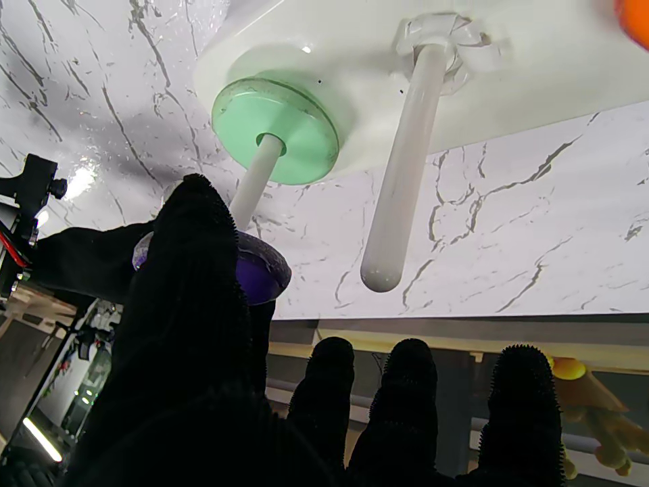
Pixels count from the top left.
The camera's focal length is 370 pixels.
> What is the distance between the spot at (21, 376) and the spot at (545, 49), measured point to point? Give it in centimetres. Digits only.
207.3
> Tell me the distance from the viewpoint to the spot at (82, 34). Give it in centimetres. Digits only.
20.5
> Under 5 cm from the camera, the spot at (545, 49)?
No.
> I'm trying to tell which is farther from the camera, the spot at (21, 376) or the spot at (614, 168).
spot at (21, 376)
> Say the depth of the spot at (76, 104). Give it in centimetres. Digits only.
26.2
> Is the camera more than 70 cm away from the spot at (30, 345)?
Yes.
